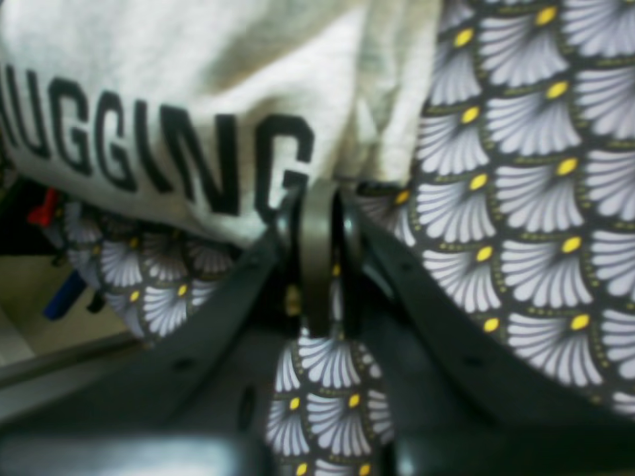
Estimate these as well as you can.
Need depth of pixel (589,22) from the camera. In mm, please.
About 115 millimetres.
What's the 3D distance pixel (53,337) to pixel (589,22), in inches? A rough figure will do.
About 63 inches.
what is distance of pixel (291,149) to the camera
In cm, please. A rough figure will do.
About 14 centimetres.
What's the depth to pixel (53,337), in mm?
About 1286 millimetres.
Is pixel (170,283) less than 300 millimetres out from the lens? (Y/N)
Y.
